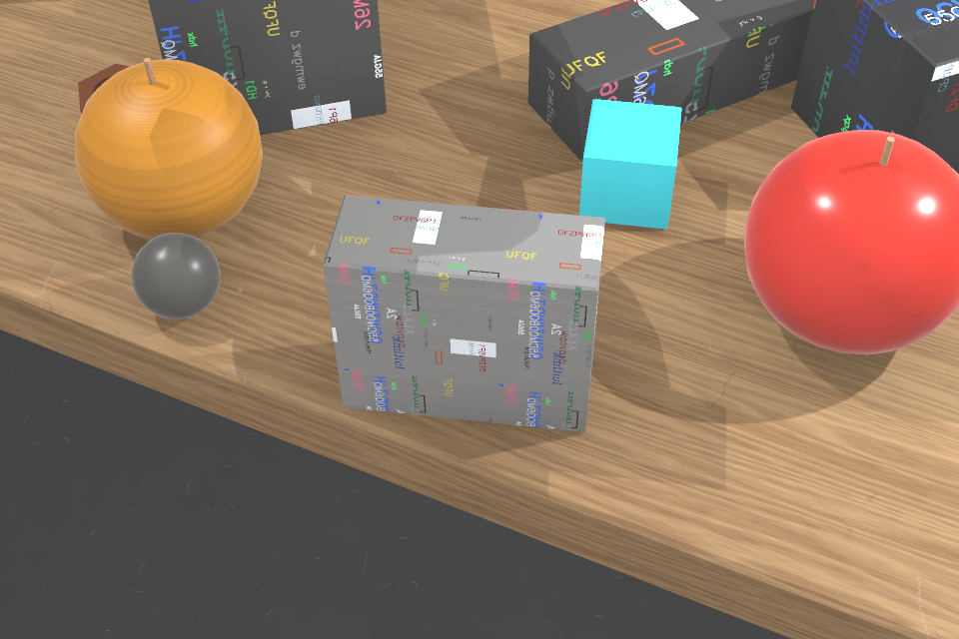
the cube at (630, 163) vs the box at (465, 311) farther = The cube
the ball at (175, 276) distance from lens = 44.1 centimeters
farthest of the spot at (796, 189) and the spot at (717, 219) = The spot at (717, 219)
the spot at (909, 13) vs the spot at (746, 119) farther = The spot at (746, 119)
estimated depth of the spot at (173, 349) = 45.4 centimeters
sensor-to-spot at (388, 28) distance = 58.3 centimeters
